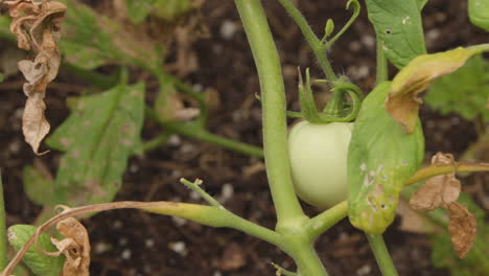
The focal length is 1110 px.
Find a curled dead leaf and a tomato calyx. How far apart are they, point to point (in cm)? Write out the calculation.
Curled dead leaf: pixel (447, 201), depth ~ 53.5 cm
Tomato calyx: pixel (333, 105), depth ~ 57.6 cm
Offset in the image plane ~ 7.0 cm
Depth offset = 57.6 - 53.5 = 4.1 cm
Distance = sqrt(offset in the image plane**2 + depth offset**2) = sqrt(7.0**2 + 4.1**2) = 8.1 cm
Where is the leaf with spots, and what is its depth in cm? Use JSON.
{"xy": [379, 163], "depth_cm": 49.0}
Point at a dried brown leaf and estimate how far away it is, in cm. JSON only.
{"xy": [437, 188], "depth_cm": 53.7}
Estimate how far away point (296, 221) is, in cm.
54.9
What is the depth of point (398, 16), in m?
0.532
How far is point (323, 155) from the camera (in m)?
0.565
